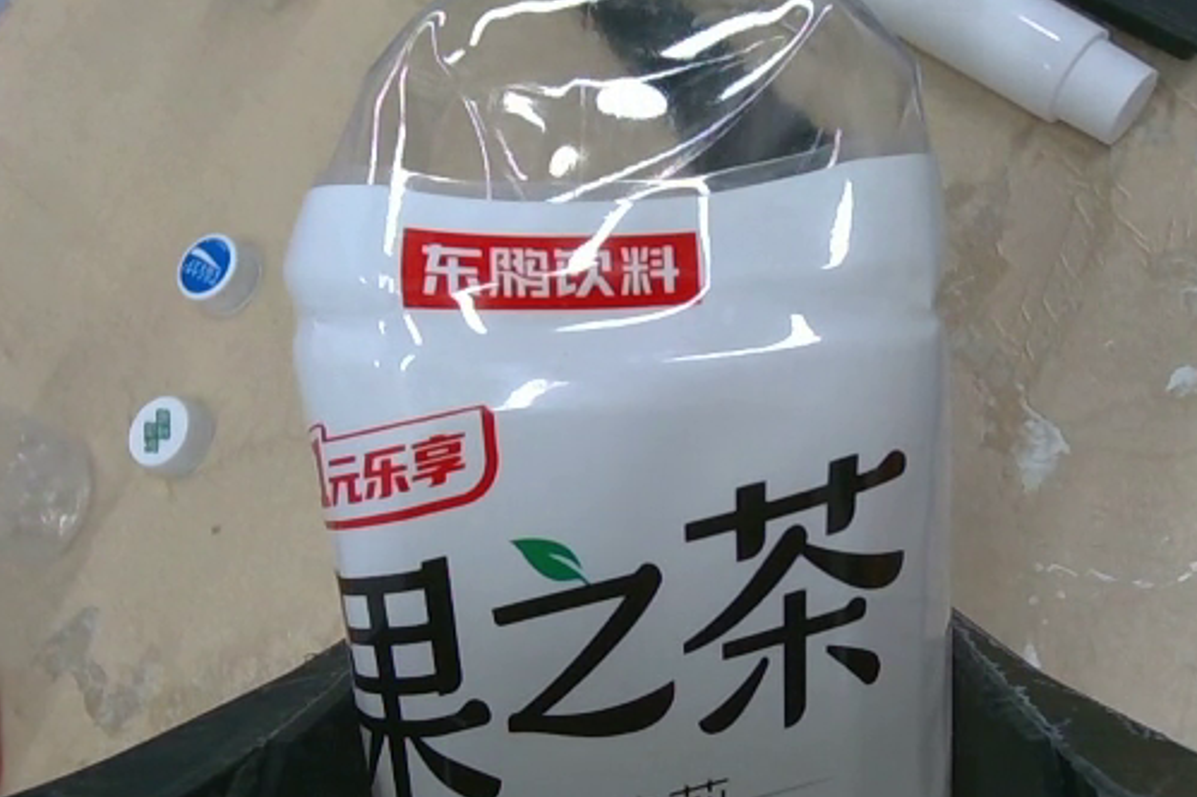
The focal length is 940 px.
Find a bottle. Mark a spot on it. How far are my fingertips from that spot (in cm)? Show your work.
Where the fingertips would meet: at (678, 616), depth ≈ 14.8 cm
Bottle: at (615, 248), depth ≈ 8.4 cm
Forward = object depth - fingertip depth = 8.4 - 14.8 = -6.4 cm
Right of the fingertips ≈ -0.2 cm
Down from the fingertips ≈ -4.3 cm
Total distance = sqrt(forward^2 + right^2 + down^2) = sqrt((-6.4)^2 + (-0.2)^2 + (-4.3)^2) = 7.7 cm
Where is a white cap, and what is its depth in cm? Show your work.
Pixel: (169, 435)
Opposite edges: (130, 436), (212, 436)
Apparent span = 212 - 130 = 82 px
Real span ≈ 3.2 cm
Depth = focal length * real span / apparent span = 940 * 3.2 / 82 = 36.7 cm
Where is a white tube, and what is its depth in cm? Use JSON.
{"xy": [951, 3], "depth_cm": 30.2}
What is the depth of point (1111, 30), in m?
0.308
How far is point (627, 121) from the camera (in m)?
0.087
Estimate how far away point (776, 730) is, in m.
0.094
